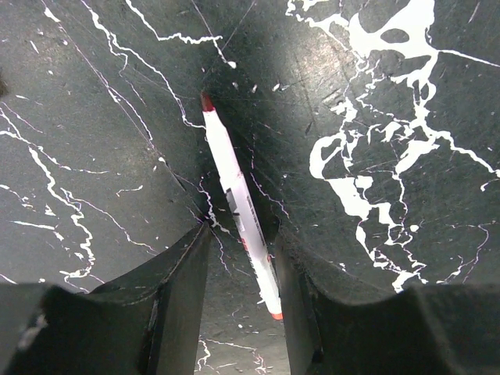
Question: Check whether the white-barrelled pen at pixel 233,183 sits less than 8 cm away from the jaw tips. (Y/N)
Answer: Y

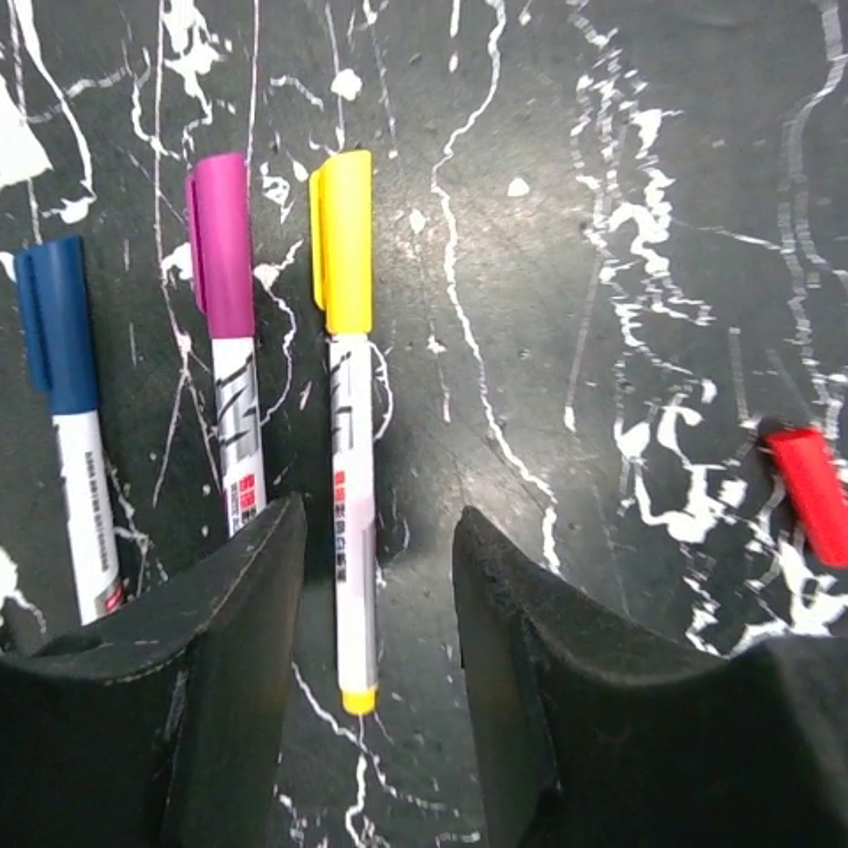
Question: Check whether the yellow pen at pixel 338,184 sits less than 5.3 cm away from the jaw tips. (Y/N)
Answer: N

